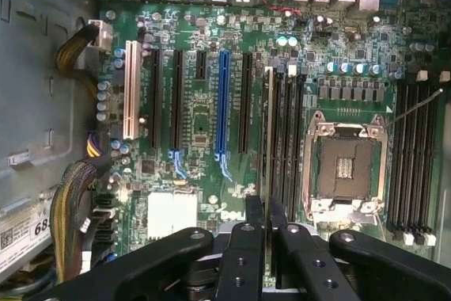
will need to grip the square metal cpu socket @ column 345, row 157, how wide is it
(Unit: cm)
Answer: Best guess: 4.8 centimetres.
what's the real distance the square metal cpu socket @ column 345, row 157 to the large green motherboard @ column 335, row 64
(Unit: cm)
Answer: 8.5 centimetres
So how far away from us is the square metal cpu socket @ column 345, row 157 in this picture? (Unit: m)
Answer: It's about 0.286 metres away.
